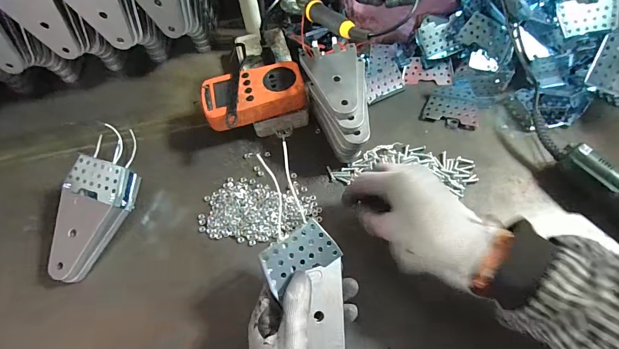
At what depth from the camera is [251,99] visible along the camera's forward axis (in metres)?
0.416

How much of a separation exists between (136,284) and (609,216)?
53.9 centimetres

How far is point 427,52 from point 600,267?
354mm

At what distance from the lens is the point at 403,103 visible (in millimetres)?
483

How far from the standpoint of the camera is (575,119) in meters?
0.459

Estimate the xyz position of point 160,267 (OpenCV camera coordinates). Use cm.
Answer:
(-17.1, 10.6, 38.8)

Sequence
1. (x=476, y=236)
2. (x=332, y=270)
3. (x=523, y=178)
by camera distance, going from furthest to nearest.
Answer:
(x=523, y=178) > (x=332, y=270) > (x=476, y=236)

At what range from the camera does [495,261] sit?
0.256 metres

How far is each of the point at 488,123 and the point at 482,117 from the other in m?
0.011

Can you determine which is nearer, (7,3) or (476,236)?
(476,236)

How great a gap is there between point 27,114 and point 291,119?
0.371 meters

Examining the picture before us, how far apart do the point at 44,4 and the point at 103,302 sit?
1.179ft

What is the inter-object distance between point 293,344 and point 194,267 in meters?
0.176

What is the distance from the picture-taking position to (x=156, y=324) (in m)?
0.359

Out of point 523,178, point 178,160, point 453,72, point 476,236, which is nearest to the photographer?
point 476,236

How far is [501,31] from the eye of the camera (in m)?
0.477

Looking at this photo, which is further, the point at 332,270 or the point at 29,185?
the point at 29,185

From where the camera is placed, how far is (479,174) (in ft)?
1.388

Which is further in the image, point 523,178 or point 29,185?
point 29,185

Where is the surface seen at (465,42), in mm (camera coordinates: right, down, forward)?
(224, -189, 487)

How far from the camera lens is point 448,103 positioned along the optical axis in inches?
18.85

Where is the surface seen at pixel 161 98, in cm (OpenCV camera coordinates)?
(-23.0, -11.8, 52.6)

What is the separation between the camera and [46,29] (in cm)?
43.1
